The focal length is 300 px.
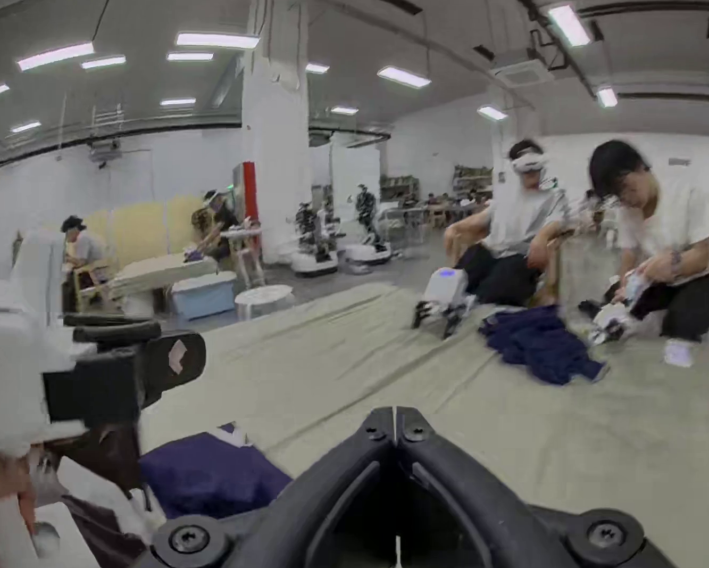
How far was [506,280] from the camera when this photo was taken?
115.7cm

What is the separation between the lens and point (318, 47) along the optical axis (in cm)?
606.7

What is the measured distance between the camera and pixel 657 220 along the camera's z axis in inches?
25.03

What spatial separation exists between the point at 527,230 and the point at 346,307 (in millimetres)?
984

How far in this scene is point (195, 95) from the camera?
6.89m

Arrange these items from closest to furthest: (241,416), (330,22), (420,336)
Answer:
(241,416), (420,336), (330,22)

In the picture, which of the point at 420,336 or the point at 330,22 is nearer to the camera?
the point at 420,336

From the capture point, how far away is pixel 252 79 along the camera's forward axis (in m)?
3.94

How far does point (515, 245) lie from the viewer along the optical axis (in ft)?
4.25

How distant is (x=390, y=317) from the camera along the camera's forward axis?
3.450ft

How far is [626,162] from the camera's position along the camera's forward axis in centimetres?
63.4

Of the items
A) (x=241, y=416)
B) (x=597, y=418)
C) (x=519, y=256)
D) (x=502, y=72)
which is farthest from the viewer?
(x=502, y=72)

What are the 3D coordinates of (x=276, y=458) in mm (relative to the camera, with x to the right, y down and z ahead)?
(-142, 296, 458)

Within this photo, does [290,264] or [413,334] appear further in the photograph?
[290,264]

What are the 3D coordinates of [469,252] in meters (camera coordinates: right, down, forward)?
(0.556, -0.152, 1.384)

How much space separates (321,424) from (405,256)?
433.7 centimetres

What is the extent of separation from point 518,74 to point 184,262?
6018 millimetres

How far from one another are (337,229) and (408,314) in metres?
3.34

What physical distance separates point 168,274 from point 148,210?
2524mm

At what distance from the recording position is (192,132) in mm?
7188

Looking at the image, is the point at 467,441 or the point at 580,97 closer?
the point at 467,441

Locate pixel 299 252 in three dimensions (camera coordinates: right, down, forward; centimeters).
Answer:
(-73.5, -41.7, 396.1)

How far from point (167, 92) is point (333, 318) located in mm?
9126
